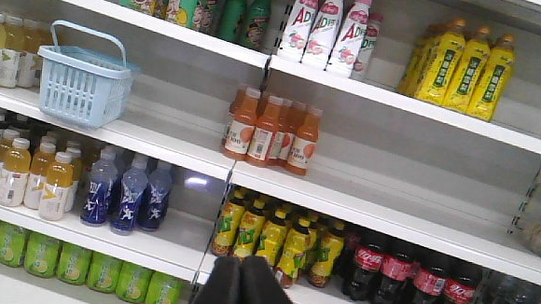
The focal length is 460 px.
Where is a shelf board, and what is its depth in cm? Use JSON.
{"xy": [173, 250], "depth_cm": 129.8}
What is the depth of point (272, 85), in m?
1.44
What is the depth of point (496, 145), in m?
1.40
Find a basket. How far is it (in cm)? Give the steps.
Position in the image: (86, 85)
Edge pixels: (43, 63), (129, 92)
Span in the image = √((129 − 43)² + (92 − 63)²) = 91 px
Physical span ≈ 23.2 cm
Depth = focal length × physical span / span in the image = 460 × 23.2 / 91 = 117.3 cm
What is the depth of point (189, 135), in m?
1.37
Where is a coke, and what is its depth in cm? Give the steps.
Position in the image: (369, 255)
Edge pixels: (354, 261), (378, 270)
Span in the image = √((378 − 354)² + (270 − 261)²) = 26 px
Physical span ≈ 7.1 cm
Depth = focal length × physical span / span in the image = 460 × 7.1 / 26 = 125.6 cm
